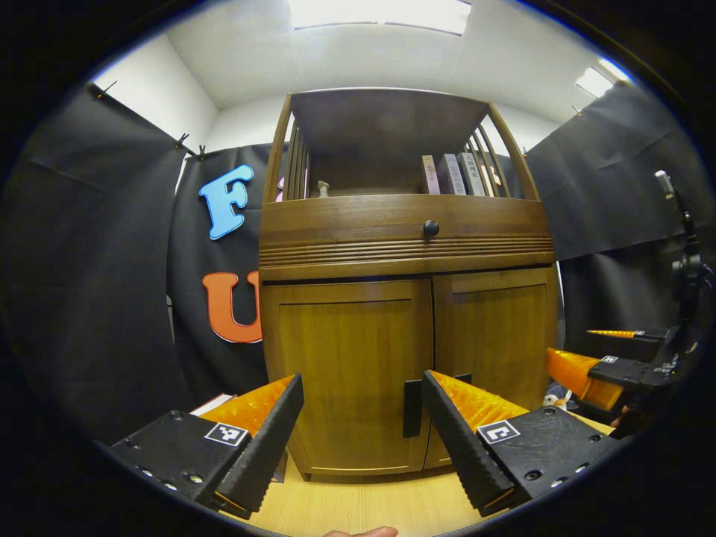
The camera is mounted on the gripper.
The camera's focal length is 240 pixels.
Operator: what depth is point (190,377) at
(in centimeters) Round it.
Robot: It's roughly 71 cm from the lens.
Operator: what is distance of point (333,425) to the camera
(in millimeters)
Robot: That's 353 mm.
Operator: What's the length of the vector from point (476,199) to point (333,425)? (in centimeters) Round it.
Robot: 54 cm
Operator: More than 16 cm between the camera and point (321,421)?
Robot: Yes
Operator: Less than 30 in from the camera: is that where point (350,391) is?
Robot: Yes
